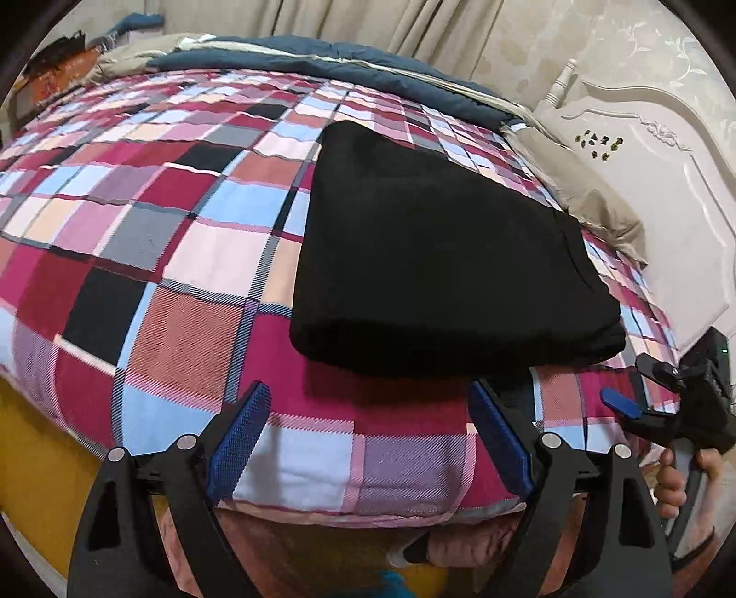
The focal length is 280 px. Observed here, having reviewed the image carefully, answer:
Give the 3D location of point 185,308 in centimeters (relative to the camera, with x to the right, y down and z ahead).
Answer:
(-10.4, 0.0, 13.6)

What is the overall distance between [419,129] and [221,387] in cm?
54.8

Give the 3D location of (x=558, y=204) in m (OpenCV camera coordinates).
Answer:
(0.443, -0.240, 0.516)

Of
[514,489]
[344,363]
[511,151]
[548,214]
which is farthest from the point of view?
[511,151]

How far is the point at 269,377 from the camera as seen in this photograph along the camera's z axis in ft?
0.447

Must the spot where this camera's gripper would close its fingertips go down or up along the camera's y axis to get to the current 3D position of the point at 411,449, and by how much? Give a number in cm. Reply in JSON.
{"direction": "down", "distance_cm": 4.2}

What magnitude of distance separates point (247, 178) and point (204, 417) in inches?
7.78

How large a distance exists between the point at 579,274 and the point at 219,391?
30.0 cm

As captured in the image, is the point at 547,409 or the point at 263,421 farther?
the point at 547,409

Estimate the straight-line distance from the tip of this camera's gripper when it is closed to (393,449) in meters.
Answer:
0.043

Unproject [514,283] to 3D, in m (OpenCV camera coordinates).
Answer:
(0.090, -0.015, 0.157)

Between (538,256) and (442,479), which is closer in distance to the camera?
(442,479)

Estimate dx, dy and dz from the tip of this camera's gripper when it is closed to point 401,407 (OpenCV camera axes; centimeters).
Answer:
(1.9, 2.0, 1.8)

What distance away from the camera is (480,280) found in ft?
0.475

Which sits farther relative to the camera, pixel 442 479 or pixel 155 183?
pixel 155 183

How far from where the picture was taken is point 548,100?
0.954m

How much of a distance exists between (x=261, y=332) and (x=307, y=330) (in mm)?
52

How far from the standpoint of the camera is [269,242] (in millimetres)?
179

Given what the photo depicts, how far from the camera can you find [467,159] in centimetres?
45.9

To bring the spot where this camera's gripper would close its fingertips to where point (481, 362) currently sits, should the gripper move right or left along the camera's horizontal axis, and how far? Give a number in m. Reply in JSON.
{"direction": "right", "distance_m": 0.063}

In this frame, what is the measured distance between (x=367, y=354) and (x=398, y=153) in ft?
0.590

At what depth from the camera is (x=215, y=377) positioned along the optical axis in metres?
0.126

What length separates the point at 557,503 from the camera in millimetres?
44

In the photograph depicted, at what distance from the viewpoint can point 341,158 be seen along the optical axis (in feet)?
0.605

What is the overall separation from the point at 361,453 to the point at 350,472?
0.012 metres

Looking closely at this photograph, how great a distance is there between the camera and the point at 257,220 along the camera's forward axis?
0.187 m

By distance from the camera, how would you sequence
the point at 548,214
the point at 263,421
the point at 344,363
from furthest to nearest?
the point at 548,214
the point at 344,363
the point at 263,421
